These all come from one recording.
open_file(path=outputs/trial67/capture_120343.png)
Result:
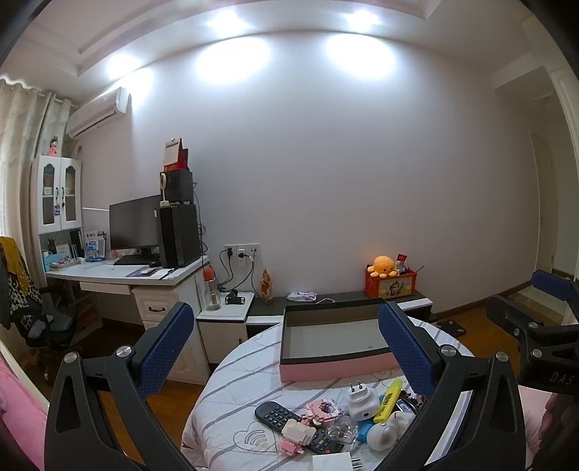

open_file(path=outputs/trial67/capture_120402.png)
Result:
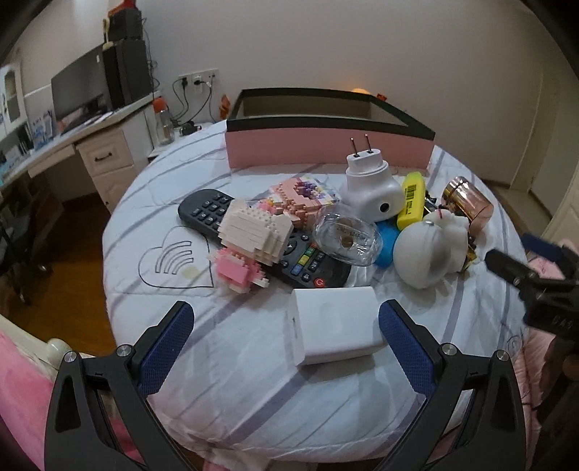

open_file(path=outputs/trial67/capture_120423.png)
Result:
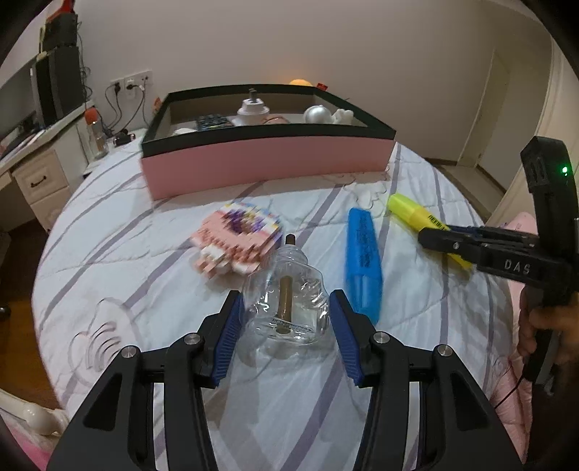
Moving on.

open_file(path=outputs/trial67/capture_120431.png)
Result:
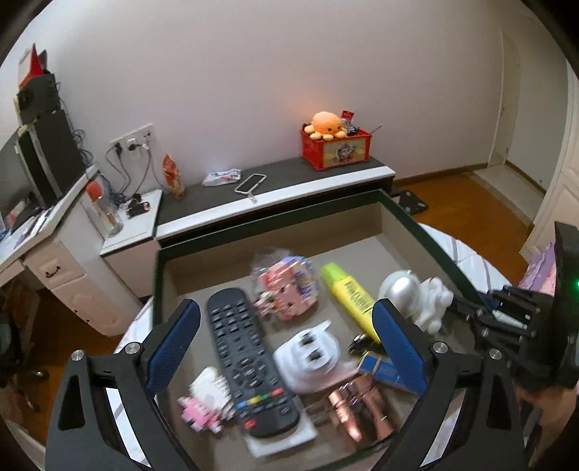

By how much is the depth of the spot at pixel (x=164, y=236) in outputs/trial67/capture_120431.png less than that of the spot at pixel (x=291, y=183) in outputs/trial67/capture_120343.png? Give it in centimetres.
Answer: 63
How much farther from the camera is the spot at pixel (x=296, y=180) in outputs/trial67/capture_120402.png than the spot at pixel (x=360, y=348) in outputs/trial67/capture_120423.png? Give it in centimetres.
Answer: 12
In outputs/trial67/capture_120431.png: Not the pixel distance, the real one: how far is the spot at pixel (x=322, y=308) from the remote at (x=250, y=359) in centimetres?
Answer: 9
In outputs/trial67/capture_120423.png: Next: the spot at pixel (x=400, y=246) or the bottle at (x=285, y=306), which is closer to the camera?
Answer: bottle at (x=285, y=306)
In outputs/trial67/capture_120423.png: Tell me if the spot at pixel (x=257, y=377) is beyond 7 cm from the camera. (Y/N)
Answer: Y
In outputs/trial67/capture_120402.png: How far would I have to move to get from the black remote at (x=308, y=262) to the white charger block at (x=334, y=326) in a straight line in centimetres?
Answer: 5
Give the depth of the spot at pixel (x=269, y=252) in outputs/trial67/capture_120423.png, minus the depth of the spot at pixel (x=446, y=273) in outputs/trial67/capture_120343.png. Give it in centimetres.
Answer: -138
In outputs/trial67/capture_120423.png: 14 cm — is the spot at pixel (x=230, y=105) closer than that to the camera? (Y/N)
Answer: N
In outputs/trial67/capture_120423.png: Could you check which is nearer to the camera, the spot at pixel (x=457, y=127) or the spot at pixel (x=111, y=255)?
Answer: spot at pixel (x=111, y=255)
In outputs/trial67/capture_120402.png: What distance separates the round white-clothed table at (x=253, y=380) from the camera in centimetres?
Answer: 10
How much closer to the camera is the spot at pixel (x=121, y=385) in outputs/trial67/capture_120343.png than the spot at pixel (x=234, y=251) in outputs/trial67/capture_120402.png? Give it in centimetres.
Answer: 9
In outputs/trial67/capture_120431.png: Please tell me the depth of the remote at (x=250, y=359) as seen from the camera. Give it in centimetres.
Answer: 16
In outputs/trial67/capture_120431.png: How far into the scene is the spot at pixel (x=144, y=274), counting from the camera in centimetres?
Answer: 89
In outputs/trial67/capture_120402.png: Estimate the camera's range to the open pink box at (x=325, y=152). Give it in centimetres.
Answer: 25
